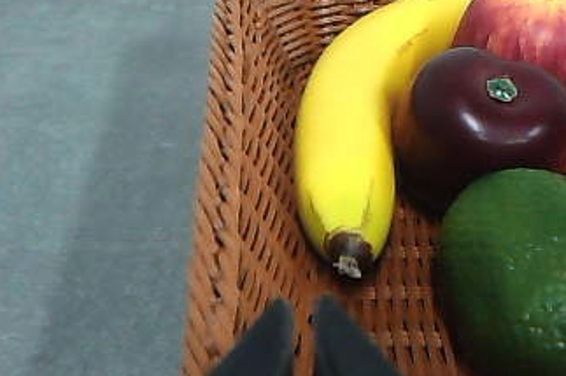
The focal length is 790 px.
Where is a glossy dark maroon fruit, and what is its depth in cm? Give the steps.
Position in the image: (493, 111)
Endpoints: (399, 143), (563, 85)
Size in the image = √((563 - 399)² + (143 - 85)²) = 174 px
Physical size ≈ 6.1 cm
Distance from the camera = focal length · physical size / size in the image = 790 · 6.1 / 174 = 27.7 cm
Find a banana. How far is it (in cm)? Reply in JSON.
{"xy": [353, 121], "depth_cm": 29.5}
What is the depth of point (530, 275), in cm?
22.5
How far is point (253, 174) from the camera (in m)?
0.265
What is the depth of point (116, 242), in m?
0.310
